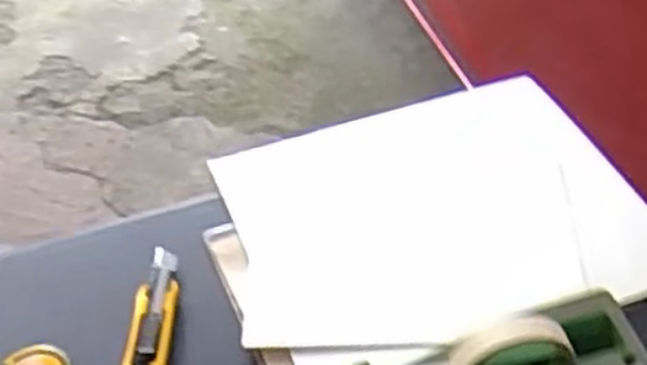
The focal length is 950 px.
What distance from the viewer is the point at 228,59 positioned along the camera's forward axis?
2.252 m

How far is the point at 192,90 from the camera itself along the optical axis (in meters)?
2.211

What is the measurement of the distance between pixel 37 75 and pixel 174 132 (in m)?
0.391

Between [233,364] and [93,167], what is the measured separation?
135.2cm

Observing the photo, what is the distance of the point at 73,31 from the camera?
2.466 meters

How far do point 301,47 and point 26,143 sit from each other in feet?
2.184

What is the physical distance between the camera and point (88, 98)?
2180 mm

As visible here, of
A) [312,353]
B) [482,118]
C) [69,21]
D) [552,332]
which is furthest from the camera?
[69,21]

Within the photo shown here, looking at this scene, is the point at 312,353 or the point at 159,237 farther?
the point at 159,237

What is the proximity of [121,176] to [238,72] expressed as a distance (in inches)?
15.35

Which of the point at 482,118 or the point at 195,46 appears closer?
the point at 482,118

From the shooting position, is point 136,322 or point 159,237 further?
point 159,237

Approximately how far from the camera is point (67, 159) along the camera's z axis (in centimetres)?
203.2

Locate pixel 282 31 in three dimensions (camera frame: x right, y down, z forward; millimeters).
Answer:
(-96, -356, 2239)

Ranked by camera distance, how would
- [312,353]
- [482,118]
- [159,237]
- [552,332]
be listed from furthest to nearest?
1. [482,118]
2. [159,237]
3. [312,353]
4. [552,332]

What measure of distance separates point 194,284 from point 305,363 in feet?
0.417

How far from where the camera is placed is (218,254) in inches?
32.95

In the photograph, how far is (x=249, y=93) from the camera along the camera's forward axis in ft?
7.203

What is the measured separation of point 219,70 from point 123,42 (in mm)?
280

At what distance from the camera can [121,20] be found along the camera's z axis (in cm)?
239.1

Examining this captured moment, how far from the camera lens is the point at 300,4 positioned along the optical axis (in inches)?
98.18

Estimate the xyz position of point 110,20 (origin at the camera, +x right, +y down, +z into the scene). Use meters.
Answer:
(-0.542, -0.412, 2.418)

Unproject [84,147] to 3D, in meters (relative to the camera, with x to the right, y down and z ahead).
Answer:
(-0.515, -0.076, 2.047)
